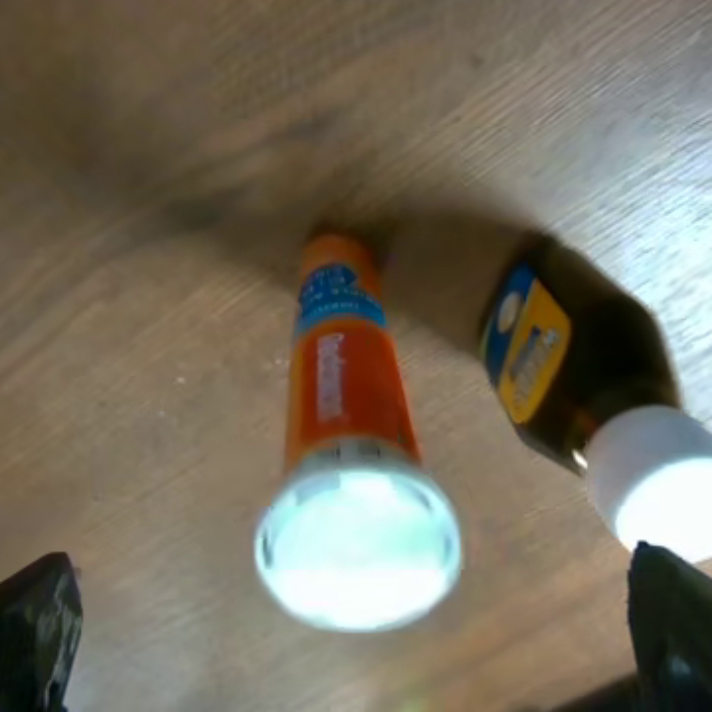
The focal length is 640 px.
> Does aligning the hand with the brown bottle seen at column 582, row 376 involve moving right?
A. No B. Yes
B
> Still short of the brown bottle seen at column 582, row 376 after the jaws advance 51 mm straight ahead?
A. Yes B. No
A
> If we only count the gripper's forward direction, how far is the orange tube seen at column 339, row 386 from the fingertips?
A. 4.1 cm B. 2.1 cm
A
